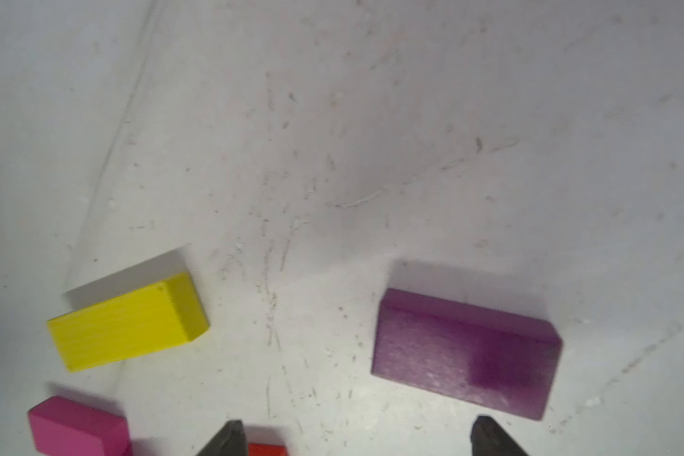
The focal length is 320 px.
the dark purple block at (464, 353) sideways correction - 3.6 cm to the right
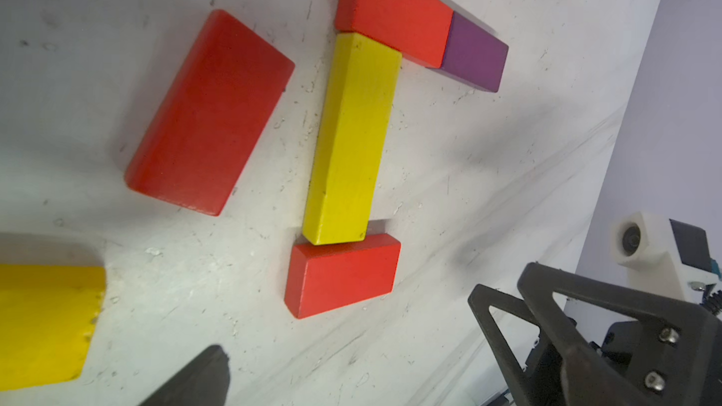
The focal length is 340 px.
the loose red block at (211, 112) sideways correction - 6.2 cm to the left
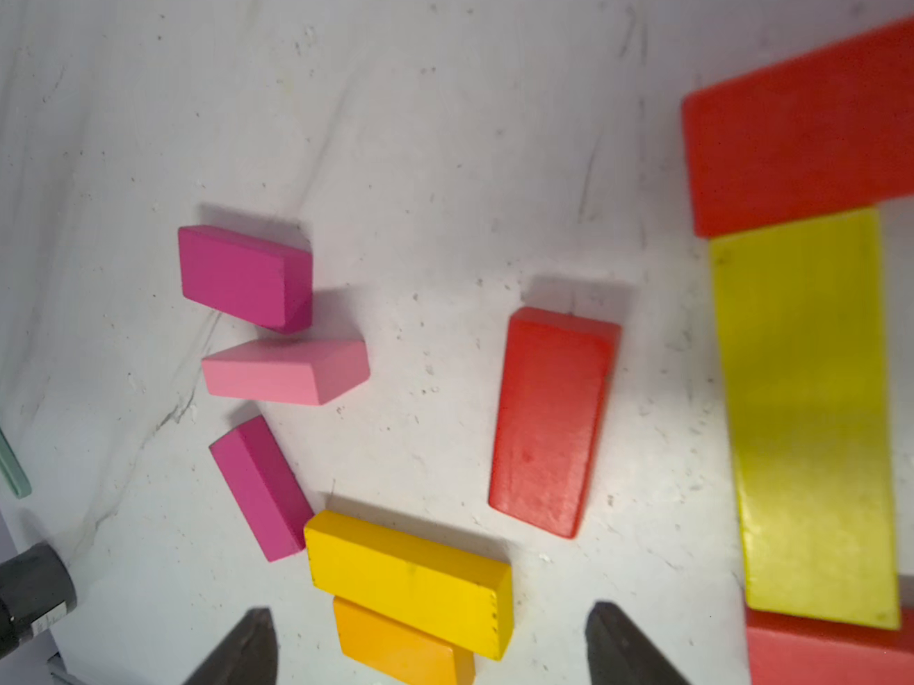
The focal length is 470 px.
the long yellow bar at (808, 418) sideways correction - 8.4 cm to the right
